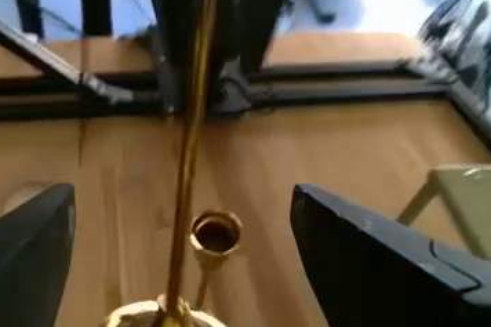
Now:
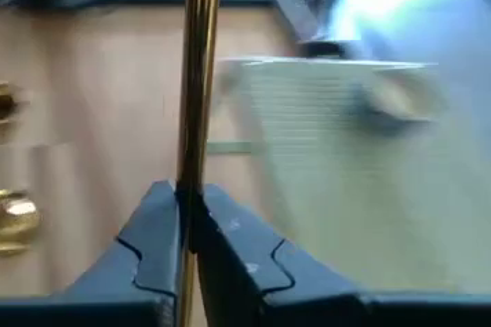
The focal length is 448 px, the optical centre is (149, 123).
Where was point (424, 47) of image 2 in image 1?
out of view
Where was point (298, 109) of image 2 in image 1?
out of view
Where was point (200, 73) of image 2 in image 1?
moved
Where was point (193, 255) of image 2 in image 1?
on the gripper
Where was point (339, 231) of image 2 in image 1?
out of view
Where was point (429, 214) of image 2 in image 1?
out of view
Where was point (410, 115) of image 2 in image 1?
out of view
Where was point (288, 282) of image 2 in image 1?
on the gripper
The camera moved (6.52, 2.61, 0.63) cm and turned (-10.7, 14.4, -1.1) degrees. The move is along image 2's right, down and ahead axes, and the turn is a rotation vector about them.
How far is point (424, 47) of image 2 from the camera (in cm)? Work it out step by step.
Same point in image 1: out of view, so can't triangulate
Estimated depth ~ 226.4 cm
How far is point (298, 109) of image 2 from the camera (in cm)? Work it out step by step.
Same point in image 1: out of view, so can't triangulate
Estimated depth ~ 39.8 cm
